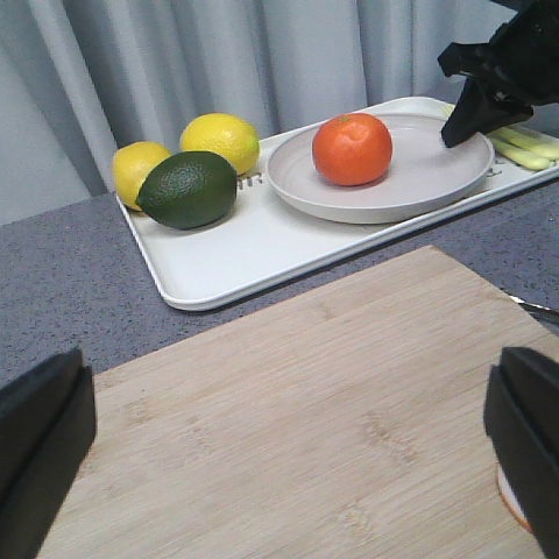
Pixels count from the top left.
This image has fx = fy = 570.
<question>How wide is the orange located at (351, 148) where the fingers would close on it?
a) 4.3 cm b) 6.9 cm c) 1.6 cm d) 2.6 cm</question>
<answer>b</answer>
